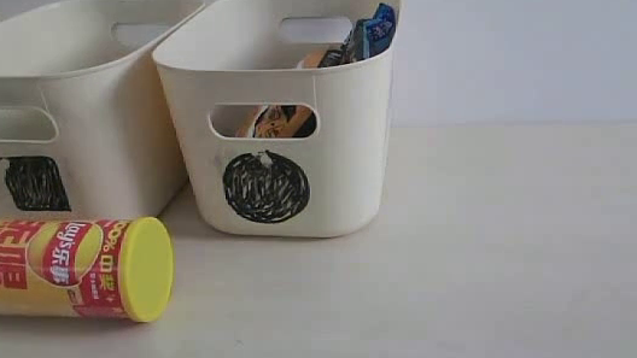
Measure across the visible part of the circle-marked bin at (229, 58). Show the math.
Actual size: about 16.2 cm
Edges: (173, 115), (389, 115)
Size in pixels = 389 - 173 = 216 px
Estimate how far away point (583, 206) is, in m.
0.50
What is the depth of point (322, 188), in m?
0.45
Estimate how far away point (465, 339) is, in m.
0.38
